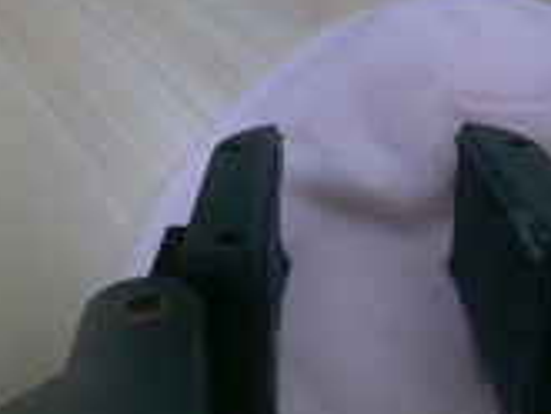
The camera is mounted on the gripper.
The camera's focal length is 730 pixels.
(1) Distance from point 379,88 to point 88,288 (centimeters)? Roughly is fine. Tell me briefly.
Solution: About 6 centimeters.
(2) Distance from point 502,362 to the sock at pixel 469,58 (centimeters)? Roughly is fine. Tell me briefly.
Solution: About 5 centimeters.
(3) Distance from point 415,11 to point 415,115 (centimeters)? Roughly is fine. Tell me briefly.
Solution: About 2 centimeters.
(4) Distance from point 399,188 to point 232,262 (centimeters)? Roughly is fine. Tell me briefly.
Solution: About 3 centimeters.
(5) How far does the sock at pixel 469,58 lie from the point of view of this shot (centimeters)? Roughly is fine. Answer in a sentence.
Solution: It's roughly 11 centimeters from the lens.
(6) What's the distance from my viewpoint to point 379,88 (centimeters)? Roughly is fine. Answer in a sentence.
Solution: I'd say 11 centimeters.
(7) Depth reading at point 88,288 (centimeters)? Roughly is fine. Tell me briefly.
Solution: Close to 12 centimeters.
